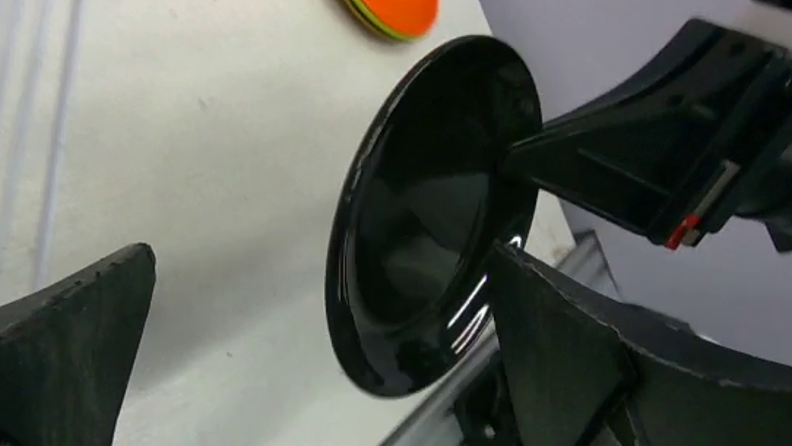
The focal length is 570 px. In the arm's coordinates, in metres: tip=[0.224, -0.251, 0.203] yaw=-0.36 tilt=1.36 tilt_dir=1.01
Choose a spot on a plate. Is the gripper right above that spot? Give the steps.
Plate: at (433, 211)
Where the gripper would land: (54, 368)
Error right in the picture ~ 0.088 m
Error up in the picture ~ 0.057 m
Picture right, in the arm's axes = (cos(yaw), sin(yaw)) = (cos(-0.36), sin(-0.36)) = (0.936, -0.352)
Picture up, in the arm's axes = (-sin(yaw), cos(yaw)) = (0.352, 0.936)
Move = error right * picture right + error up * picture up = 0.088 * (0.936, -0.352) + 0.057 * (0.352, 0.936) = (0.102, 0.022) m
Target = tip + move = (0.224, -0.251) + (0.102, 0.022) = (0.326, -0.229) m
Distance to move = sqrt(0.102**2 + 0.022**2) = 0.104 m
Lined up (within 0.02 m)? 0.104 >= 0.02, so no
